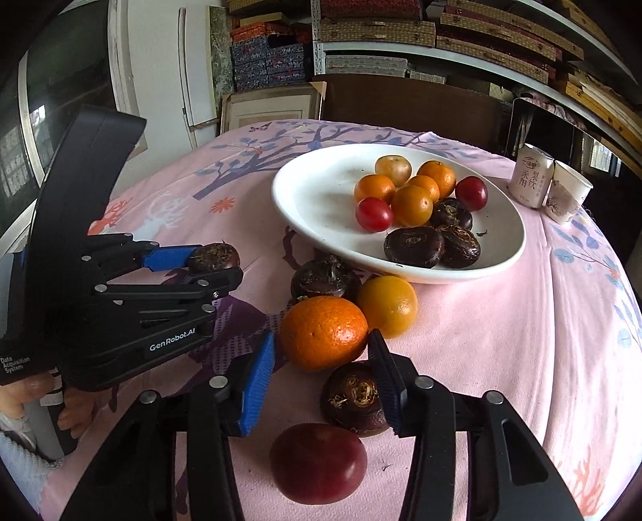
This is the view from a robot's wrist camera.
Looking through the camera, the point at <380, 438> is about 10.4 centimetres away.
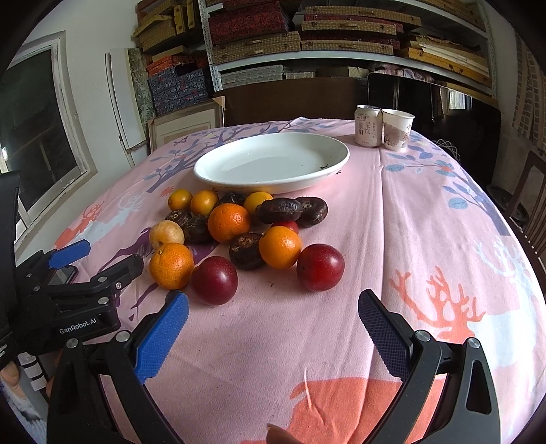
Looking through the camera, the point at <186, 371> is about 12.3 centimetres away.
